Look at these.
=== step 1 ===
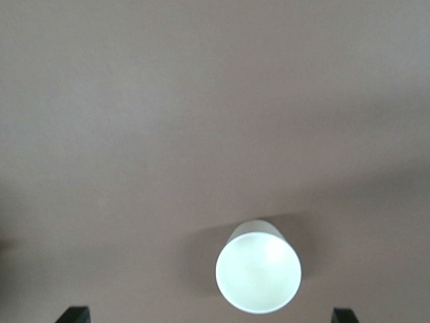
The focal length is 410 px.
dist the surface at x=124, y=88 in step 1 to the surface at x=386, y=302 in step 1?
371 mm
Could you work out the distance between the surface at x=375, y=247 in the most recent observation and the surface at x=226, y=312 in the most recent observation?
183 mm
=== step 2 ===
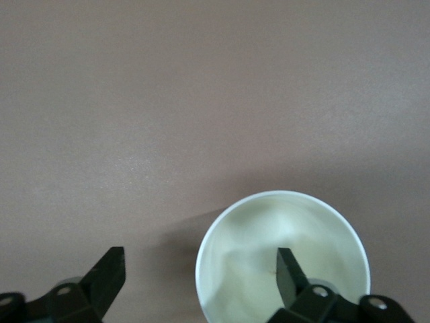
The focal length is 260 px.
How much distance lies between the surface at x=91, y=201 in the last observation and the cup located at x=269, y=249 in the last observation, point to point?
141 mm
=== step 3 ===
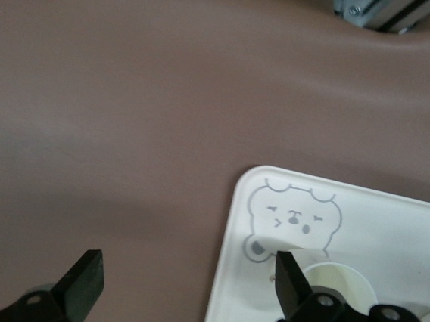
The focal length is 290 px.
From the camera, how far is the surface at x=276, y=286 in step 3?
150 mm
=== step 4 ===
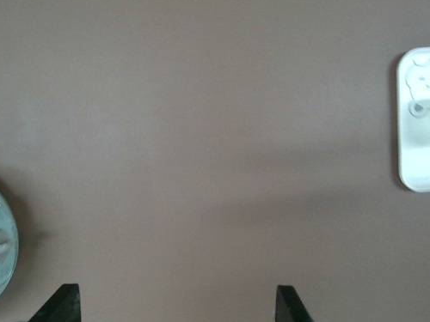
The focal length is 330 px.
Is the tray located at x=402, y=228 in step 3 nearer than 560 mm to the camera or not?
Yep
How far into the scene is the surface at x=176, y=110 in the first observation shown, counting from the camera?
435 mm
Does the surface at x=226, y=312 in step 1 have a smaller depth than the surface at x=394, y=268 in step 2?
Nope
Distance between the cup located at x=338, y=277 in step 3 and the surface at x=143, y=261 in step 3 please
207 mm
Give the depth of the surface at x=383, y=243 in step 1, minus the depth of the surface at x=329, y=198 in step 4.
-107 mm
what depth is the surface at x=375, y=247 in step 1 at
437 mm
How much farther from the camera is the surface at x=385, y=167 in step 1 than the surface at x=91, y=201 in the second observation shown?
224 mm
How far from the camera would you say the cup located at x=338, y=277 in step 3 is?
313 mm
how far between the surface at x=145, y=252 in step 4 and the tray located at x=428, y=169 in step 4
474 mm
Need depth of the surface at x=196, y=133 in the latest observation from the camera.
521 mm
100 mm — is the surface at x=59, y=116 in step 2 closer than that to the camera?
Nope
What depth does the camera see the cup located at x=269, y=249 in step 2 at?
192 mm
